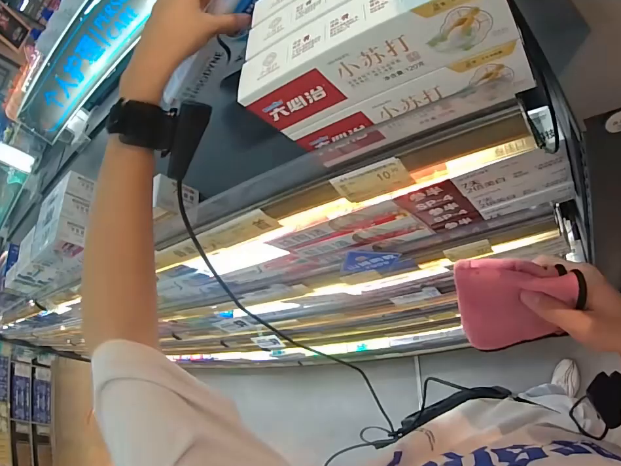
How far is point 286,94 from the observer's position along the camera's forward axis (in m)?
0.265

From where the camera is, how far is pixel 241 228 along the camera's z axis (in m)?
0.434

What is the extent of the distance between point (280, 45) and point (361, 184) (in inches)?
5.64

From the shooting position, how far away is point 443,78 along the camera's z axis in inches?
9.80

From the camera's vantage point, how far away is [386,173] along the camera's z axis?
332mm

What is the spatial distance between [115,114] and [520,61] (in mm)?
296

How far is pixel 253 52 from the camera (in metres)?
0.284

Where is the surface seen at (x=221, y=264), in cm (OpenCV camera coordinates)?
(-14.5, 5.1, 64.5)

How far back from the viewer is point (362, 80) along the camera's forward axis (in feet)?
0.826

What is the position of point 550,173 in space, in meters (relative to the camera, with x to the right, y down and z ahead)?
(0.255, -0.063, 0.372)

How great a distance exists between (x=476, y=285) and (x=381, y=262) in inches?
9.18

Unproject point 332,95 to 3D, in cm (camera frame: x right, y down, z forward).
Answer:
(1.4, -9.5, 26.6)

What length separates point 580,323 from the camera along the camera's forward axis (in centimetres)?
27.8

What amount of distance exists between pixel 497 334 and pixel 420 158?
0.188 meters

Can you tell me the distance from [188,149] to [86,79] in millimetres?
628

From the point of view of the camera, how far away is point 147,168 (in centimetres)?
31.3

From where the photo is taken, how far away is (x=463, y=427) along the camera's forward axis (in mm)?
410
